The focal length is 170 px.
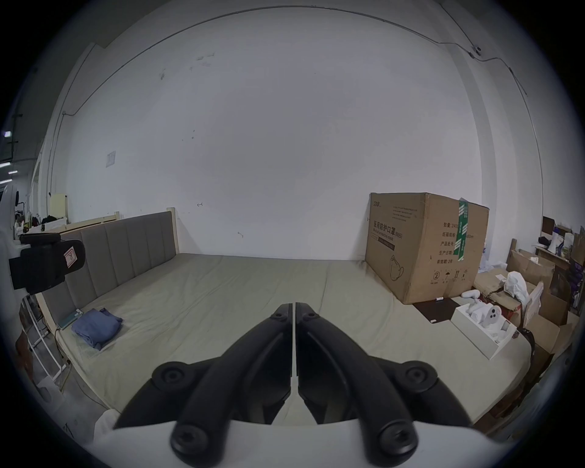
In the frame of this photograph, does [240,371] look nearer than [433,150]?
Yes

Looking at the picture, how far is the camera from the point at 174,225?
1203mm

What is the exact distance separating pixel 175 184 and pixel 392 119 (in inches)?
70.66

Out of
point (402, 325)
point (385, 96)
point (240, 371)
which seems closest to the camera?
point (240, 371)

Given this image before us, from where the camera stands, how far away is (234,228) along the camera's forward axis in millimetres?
1227

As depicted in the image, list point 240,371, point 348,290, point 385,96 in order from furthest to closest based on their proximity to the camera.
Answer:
1. point 385,96
2. point 348,290
3. point 240,371

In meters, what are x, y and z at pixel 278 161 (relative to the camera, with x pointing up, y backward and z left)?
(0.503, -1.117, 0.094)

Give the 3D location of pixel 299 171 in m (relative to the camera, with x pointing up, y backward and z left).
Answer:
(0.424, -1.128, -0.052)

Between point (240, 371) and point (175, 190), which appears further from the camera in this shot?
point (175, 190)

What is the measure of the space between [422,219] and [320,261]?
2.434 feet

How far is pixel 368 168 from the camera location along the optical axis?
1096 millimetres

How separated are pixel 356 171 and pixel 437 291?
0.904 m

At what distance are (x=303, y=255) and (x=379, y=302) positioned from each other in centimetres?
67.2

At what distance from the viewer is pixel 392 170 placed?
108.4 centimetres

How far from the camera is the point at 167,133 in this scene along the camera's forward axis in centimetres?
107.2

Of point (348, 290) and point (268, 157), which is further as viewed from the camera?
point (268, 157)

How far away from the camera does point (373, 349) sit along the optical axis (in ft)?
1.373

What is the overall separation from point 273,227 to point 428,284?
100.5 centimetres

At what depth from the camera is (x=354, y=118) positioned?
3.324ft

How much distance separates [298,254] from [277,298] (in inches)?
21.82

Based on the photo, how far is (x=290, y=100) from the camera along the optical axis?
1008 mm

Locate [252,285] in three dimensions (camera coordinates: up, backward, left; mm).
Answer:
(-257, -830, 199)

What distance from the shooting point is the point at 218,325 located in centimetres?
52.1
